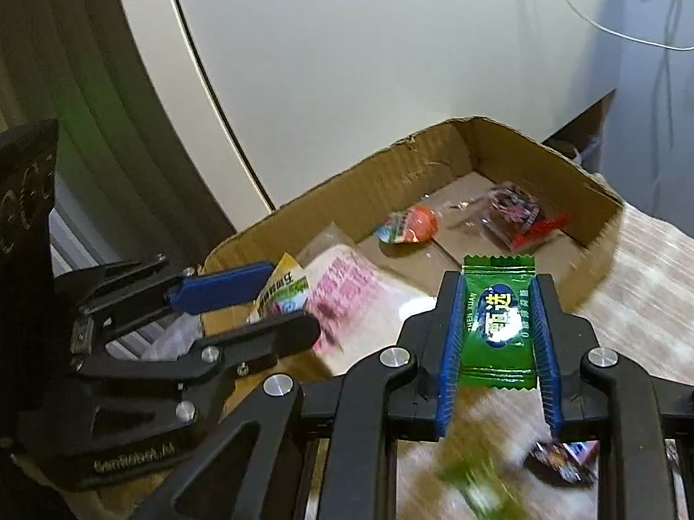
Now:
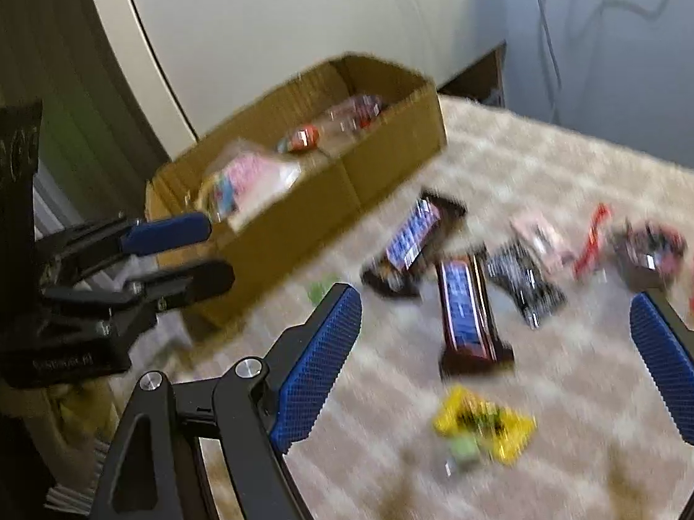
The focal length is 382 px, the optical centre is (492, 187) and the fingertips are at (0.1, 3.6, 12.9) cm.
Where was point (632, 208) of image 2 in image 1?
out of view
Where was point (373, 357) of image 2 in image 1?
out of view
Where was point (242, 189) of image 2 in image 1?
[341, 313]
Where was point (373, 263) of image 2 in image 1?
[538, 446]
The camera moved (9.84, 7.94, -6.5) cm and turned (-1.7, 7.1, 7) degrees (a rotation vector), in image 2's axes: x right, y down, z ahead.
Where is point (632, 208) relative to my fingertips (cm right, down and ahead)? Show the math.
Same point in image 1: out of view, so can't triangulate
Depth ≈ 26.5 cm
Right of the camera ≈ 10.2 cm
Down from the camera ≈ 1.5 cm
Offset = (right, down, depth) - fingertips = (10.2, 1.5, 26.5) - (0.1, 3.6, 12.9) = (10.1, -2.1, 13.6) cm
Is that point where the fingertips would close? no
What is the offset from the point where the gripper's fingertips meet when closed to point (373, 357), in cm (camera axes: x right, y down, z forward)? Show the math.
Same point in image 1: out of view, so can't triangulate
Depth ≈ 20.3 cm
Right of the camera ≈ -7.1 cm
Down from the camera ≈ 10.1 cm
Offset = (right, down, depth) - fingertips = (-7.1, 10.1, 20.3) - (0.1, 3.6, 12.9) = (-7.2, 6.5, 7.4) cm
Is that point where the fingertips would close? no
